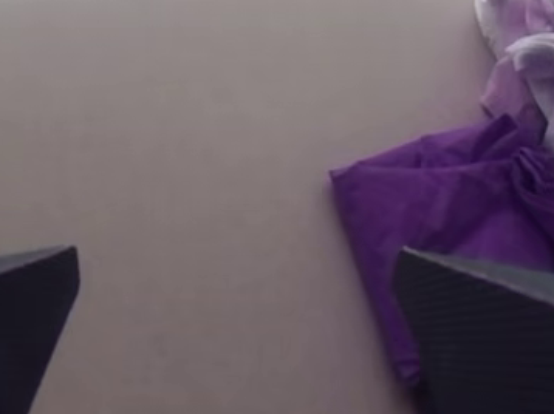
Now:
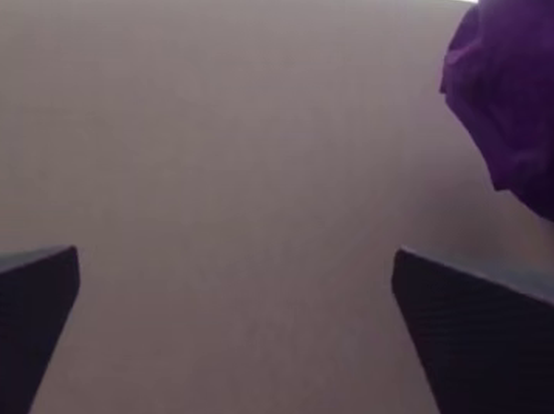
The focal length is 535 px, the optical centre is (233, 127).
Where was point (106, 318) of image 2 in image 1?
hidden
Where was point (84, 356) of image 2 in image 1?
out of view
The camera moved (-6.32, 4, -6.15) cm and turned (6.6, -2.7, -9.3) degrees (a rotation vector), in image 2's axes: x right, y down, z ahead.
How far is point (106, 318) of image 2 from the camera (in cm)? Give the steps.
In image 1: hidden, so can't triangulate
Depth by eye ≈ 33.2 cm
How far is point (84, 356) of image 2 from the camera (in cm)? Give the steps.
In image 1: out of view, so can't triangulate
Depth by eye ≈ 31.4 cm
